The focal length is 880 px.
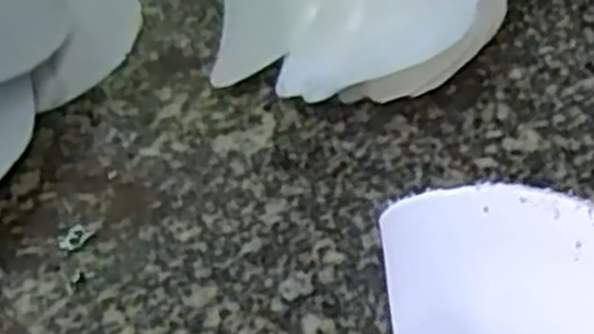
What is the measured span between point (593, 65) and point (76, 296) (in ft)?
0.678

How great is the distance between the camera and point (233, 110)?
0.350 meters

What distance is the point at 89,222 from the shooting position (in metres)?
0.325

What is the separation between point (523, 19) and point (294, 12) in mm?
98

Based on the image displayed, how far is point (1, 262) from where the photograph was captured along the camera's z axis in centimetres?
32.0

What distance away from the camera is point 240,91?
1.162 ft

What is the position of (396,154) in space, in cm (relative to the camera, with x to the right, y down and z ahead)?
(3.7, -0.5, 31.9)

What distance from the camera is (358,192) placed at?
0.310m

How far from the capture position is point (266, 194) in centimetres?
31.8

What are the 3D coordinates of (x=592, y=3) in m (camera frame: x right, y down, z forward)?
(0.125, -0.069, 0.358)

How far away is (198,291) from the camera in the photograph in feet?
0.968

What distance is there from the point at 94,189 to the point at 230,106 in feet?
0.196

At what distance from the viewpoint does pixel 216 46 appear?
379 mm

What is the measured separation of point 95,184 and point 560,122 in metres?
0.173

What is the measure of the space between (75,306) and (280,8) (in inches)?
6.05

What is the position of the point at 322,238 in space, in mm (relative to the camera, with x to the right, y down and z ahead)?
(9, 24, 300)

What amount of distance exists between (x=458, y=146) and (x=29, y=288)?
0.510ft

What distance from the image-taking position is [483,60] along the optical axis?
342mm
